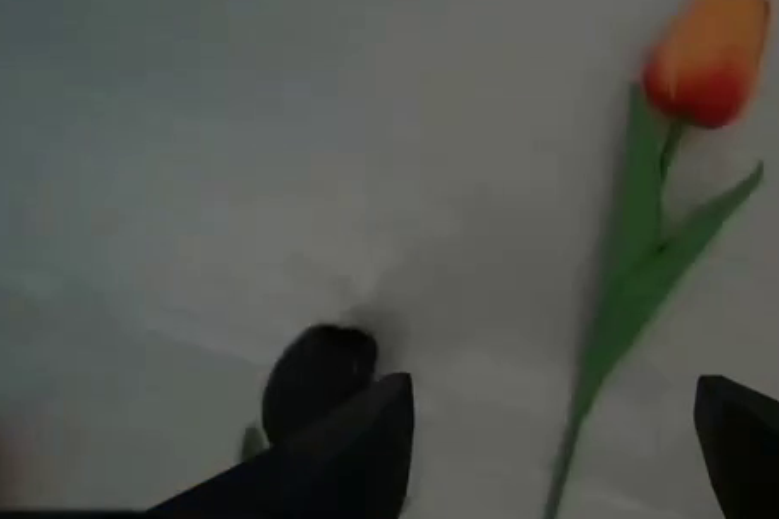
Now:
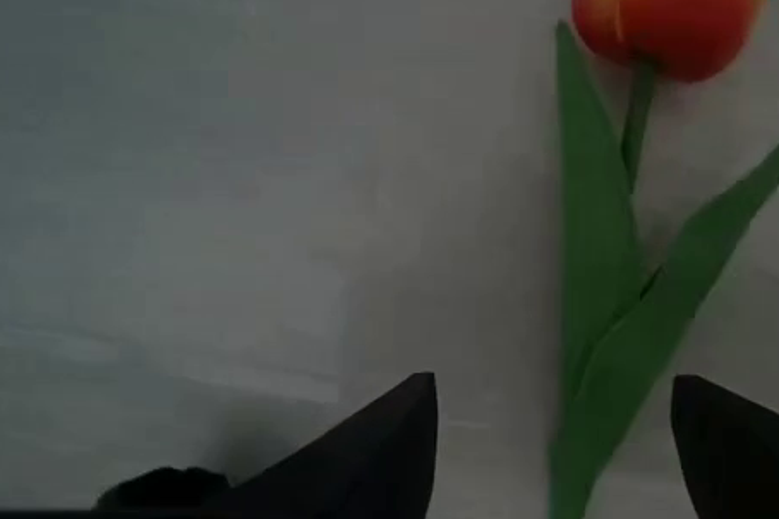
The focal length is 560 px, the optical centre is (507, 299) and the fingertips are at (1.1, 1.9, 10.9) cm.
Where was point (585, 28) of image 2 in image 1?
[654, 84]
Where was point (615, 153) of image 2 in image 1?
[655, 165]
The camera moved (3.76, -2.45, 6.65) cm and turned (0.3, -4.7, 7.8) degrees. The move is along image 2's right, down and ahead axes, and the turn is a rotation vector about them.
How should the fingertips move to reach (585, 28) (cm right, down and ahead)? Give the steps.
In image 1: (654, 84)
Lens distortion: small
Without the rotation = (654, 84) rotated by (-0.3, 4.7, -7.8) degrees = (672, 61)
Parallax in x = 672 - 585 = 87 px
Pixels from centre = 672 - 507 = 165 px
Depth = (focal length × move right - pixels from centre × move ahead) / parallax = (560 × 3.76 - 165 × 6.65) / 87 = (2105.6 - 1097.25) / 87 = 1008.35 / 87 = 11.6 cm
Right of the camera = (x - centre x) × depth / focal length = (585 - 507) × 11.6 / 560 = 1.6 cm
Down from the camera = (y - centre y) × depth / focal length = (28 - 299) × 11.6 / 560 = -5.6 cm
From the fingertips = (right, down, depth) - fingertips = (1.6, -5.6, 11.6) - (1.1, 1.9, 10.9) = (0.5, -7.5, 0.7) cm
Between the fingers? no
